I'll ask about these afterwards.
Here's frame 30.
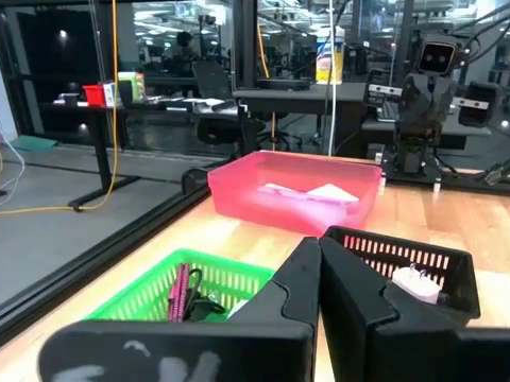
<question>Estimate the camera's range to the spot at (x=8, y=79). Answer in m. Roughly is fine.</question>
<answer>It's roughly 4.2m from the lens.</answer>
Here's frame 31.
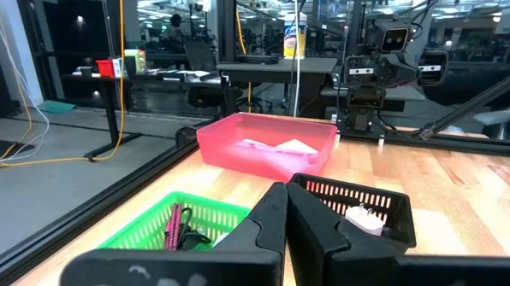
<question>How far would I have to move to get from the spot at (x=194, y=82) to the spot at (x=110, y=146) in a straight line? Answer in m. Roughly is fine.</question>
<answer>approx 1.4m</answer>
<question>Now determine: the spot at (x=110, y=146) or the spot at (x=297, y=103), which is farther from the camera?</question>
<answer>The spot at (x=110, y=146), I'd say.</answer>
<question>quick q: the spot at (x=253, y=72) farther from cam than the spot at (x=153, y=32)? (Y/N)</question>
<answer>N.</answer>
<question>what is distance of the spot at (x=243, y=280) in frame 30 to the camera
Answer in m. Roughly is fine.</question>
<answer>It's roughly 0.3m from the lens.</answer>
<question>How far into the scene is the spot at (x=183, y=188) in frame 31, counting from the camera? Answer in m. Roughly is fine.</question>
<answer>I'd estimate 0.5m.</answer>
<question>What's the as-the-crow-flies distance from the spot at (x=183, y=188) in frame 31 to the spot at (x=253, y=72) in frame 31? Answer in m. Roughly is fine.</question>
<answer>Best guess: 0.7m.</answer>
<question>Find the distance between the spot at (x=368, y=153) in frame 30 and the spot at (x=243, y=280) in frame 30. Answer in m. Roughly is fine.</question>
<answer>They're about 0.9m apart.</answer>
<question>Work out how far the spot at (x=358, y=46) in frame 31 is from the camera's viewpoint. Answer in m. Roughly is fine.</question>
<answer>Roughly 0.6m.</answer>
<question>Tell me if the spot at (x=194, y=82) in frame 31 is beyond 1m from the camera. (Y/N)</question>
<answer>Y.</answer>
